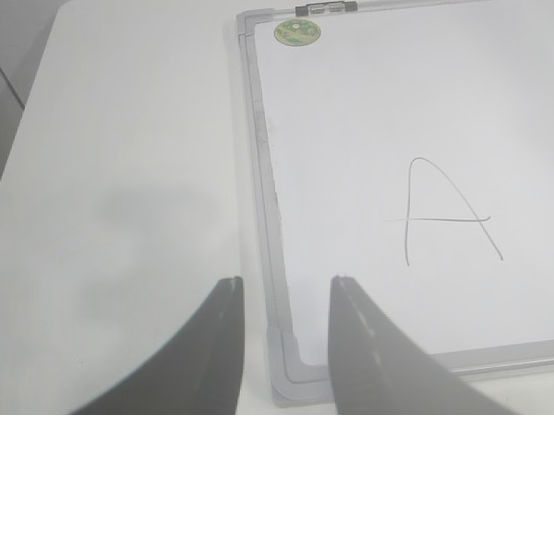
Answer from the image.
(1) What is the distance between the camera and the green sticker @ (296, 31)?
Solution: 59.4 cm
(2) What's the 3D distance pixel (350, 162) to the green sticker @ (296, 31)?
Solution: 23.8 cm
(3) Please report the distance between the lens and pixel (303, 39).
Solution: 58.4 cm
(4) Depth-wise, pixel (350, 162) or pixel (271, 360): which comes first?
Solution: pixel (271, 360)
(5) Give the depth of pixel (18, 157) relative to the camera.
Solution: 47.3 cm
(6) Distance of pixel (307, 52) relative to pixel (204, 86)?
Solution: 13.9 cm
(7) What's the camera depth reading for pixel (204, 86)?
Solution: 53.7 cm
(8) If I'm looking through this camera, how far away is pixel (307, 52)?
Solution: 56.9 cm
